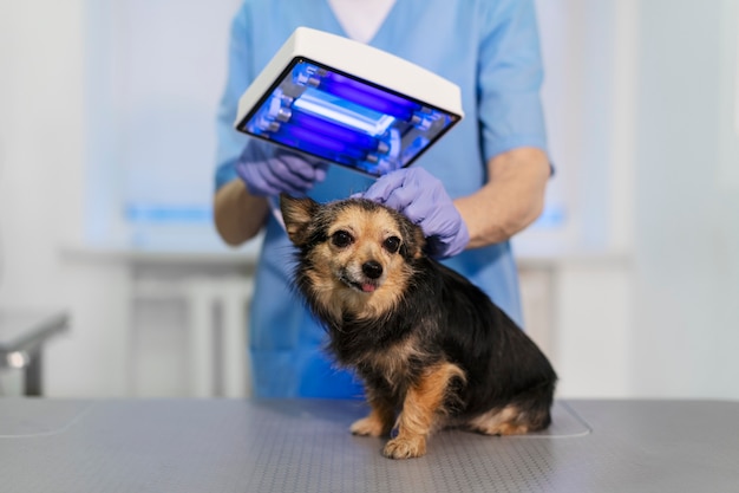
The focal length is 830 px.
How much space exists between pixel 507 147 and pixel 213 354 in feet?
4.98

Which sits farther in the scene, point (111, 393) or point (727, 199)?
point (111, 393)

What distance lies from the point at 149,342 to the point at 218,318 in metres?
0.23

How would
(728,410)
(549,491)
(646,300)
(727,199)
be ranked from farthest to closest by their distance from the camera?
(646,300)
(727,199)
(728,410)
(549,491)

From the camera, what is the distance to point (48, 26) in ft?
8.05

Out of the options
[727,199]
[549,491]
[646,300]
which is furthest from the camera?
[646,300]

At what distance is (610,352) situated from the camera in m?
2.64

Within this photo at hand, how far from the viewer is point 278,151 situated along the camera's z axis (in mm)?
1343

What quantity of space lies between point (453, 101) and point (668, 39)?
4.64 feet

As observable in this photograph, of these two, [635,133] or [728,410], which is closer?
[728,410]

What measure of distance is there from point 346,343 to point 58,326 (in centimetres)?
123

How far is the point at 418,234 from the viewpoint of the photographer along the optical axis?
1.10 m

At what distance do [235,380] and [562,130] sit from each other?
1316mm

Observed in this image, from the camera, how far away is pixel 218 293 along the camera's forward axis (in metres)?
2.56

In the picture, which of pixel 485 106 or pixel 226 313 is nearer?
pixel 485 106

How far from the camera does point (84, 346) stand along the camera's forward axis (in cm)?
255

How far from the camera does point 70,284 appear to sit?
8.31 feet

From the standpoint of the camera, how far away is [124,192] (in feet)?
8.73

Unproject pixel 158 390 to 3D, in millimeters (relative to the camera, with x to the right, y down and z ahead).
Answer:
(-676, 462, 2672)

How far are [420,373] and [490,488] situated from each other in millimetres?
216

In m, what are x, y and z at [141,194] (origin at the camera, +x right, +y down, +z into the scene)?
(-0.73, -0.17, 2.67)

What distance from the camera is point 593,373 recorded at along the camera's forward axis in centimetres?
264

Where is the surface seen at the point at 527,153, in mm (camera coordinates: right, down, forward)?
(267, -158, 1409)
